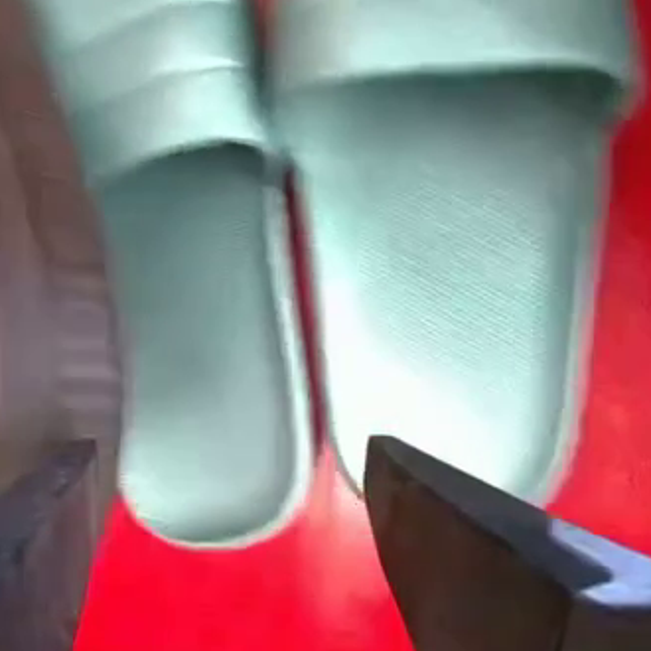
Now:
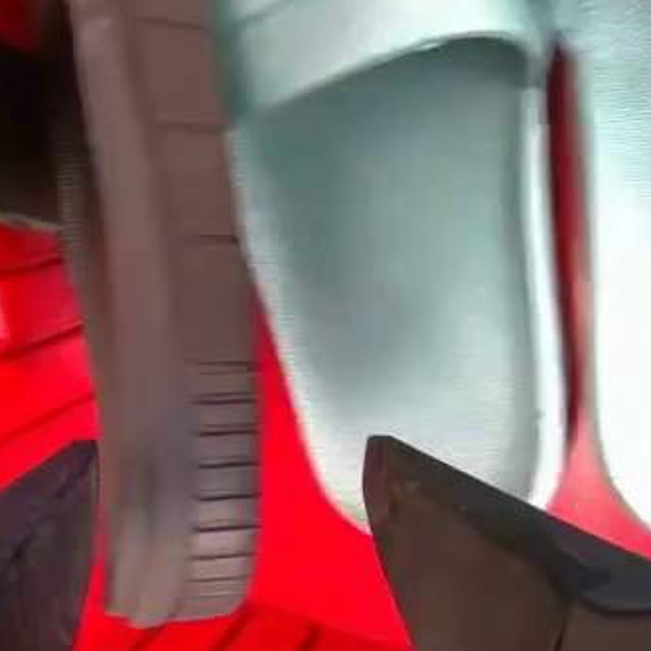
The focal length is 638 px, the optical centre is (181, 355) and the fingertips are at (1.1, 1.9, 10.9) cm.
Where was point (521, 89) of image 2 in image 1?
[262, 186]
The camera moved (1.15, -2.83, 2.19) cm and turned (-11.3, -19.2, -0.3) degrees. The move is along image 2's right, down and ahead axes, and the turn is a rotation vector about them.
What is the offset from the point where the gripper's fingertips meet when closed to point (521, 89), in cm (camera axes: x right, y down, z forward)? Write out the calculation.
Match in image 1: (262, 186)
Lens distortion: small
With the camera's turn undone = (262, 186) rotated by (11.3, 19.2, 0.3) degrees = (518, 13)
Disparity in y = 13 - 89 = -76 px
Pixels from centre = 13 - 355 = -342 px
Depth = (focal length * move down - pixels from centre * move ahead) / disparity = (638 * (-2.83) - (-342) * 2.19) / (-76) = (-1805.54 - (-748.98)) / (-76) = -1056.56 / (-76) = 13.9 cm
Right of the camera = (x - centre x) * depth / focal length = (521 - 181) * 13.9 / 638 = 7.4 cm
Down from the camera = (y - centre y) * depth / focal length = (89 - 355) * 13.9 / 638 = -5.8 cm
From the fingertips = (right, down, depth) - fingertips = (7.4, -5.8, 13.9) - (1.1, 1.9, 10.9) = (6.3, -7.7, 3.0) cm
Between the fingers? no
